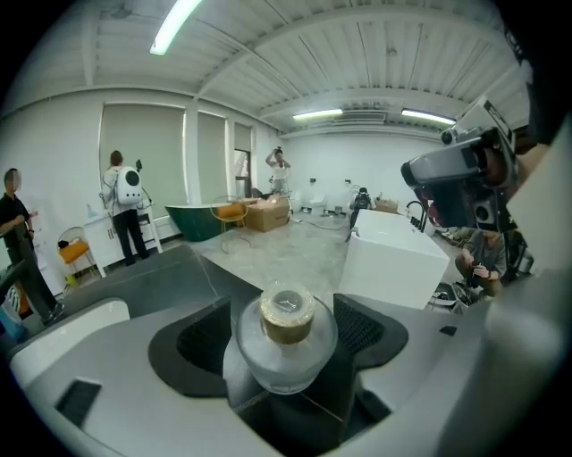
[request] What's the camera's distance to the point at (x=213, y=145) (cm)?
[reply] about 256.9cm
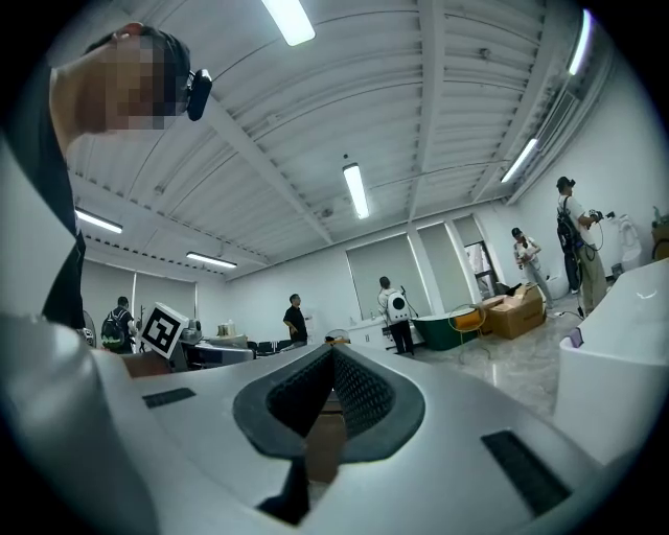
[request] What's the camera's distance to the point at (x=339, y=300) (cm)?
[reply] about 376.3cm
